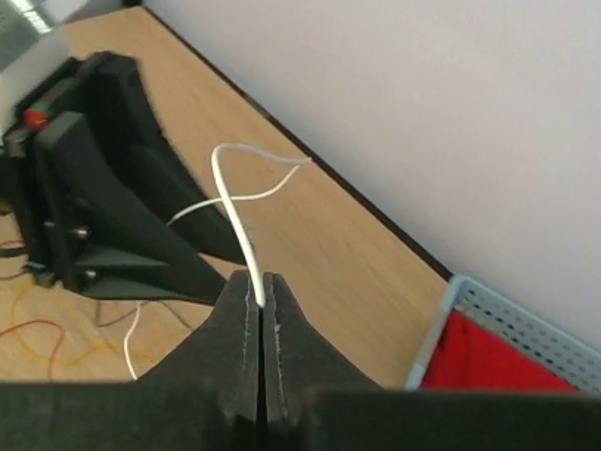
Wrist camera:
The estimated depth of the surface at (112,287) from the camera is 11.5 inches.
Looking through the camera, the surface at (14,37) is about 8.4 inches away.
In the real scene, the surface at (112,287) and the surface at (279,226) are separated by 18.7 inches, point to point.
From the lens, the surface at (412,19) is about 27.0 inches away.
